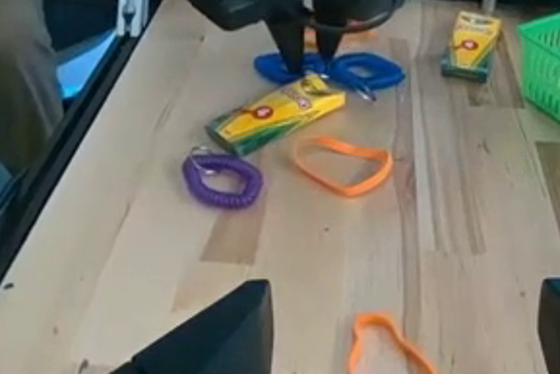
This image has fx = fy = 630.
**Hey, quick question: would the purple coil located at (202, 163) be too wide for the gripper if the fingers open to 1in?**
yes

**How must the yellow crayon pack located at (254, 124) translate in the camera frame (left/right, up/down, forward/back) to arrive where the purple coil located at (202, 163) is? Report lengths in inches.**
left: 1.2; down: 1.1; back: 0.8

